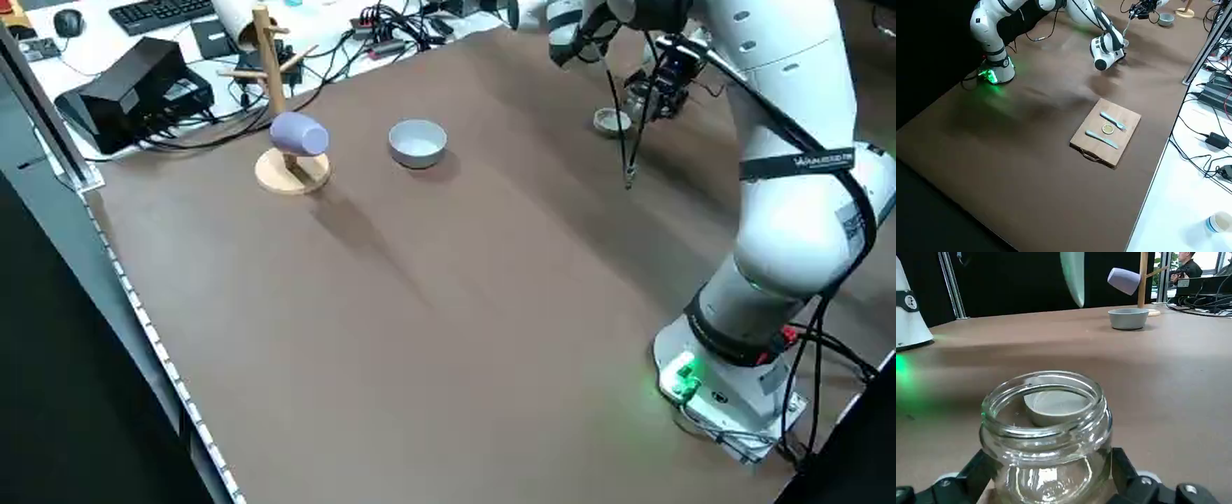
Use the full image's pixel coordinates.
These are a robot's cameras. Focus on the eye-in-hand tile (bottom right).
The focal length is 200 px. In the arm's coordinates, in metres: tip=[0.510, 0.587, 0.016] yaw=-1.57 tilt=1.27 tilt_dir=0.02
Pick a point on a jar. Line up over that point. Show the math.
Jar: pixel (1048, 462)
Going straight down, the gripper lands at: (1055, 466)
Error right in the image ≈ 0.001 m
Error up in the image ≈ -0.037 m
Image right, in the arm's axes = (cos(yaw), sin(yaw)) = (cos(-1.57), sin(-1.57)) = (0.001, -1.000)
Image up, in the arm's axes = (-sin(yaw), cos(yaw)) = (1.000, 0.001)
Move = error right × image right + error up × image up = 0.001 × (0.001, -1.000) + (-0.037) × (1.000, 0.001) = (-0.037, -0.001) m
Goal = tip + move = (0.510, 0.587) + (-0.037, -0.001) = (0.473, 0.586) m
Distance to move = √((-0.037)² + (-0.001)²) = 0.037 m
Lined up already (within 0.02 m)? 0.037 ≥ 0.02, so no
